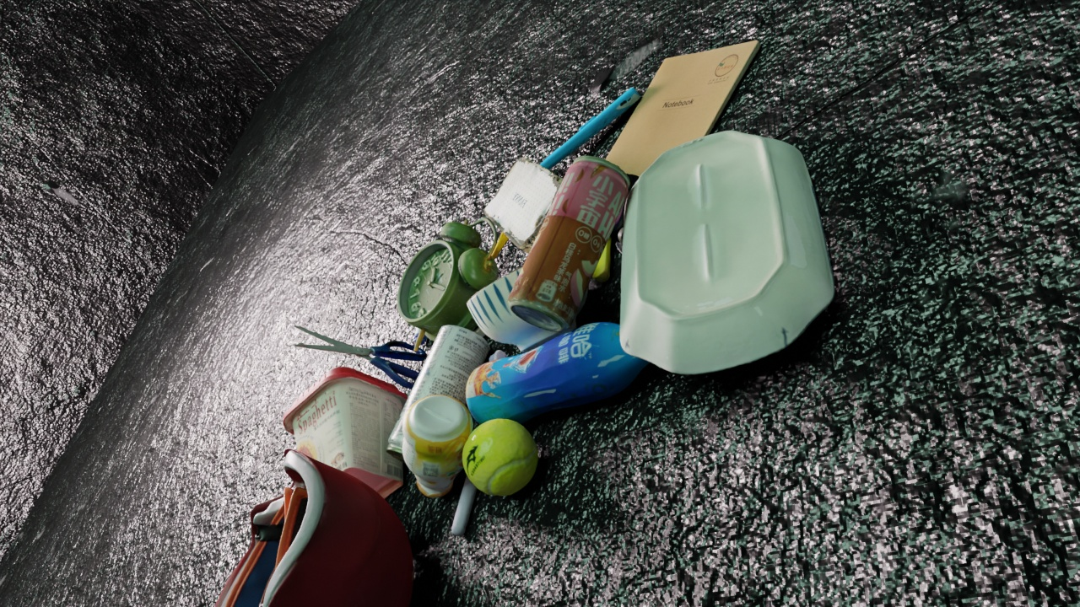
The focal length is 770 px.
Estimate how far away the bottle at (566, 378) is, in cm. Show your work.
Edges: (475, 421), (639, 359)
Physical size parallel to the image plane ≈ 15.0 cm
Size in the image = √((639 − 475)² + (421 − 359)²) = 175 px
Distance from the camera = focal length × physical size ÷ size in the image = 770 × 15.0 ÷ 175 = 66.0 cm
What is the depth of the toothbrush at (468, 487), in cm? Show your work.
Edges: (500, 349), (458, 536)
Physical size parallel to the image plane ≈ 18.5 cm
Size in the image = √((500 − 458)² + (536 − 349)²) = 192 px
Distance from the camera = focal length × physical size ÷ size in the image = 770 × 18.5 ÷ 192 = 74.2 cm
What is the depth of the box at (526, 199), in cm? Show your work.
Edges: (550, 170), (508, 240)
Physical size parallel to the image plane ≈ 8.9 cm
Size in the image = √((550 − 508)² + (240 − 170)²) = 82 px
Distance from the camera = focal length × physical size ÷ size in the image = 770 × 8.9 ÷ 82 = 83.6 cm
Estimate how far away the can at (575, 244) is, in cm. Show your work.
Edges: (607, 161), (532, 325)
Physical size parallel to the image plane ≈ 15.5 cm
Size in the image = √((607 − 532)² + (325 − 161)²) = 180 px
Distance from the camera = focal length × physical size ÷ size in the image = 770 × 15.5 ÷ 180 = 66.3 cm
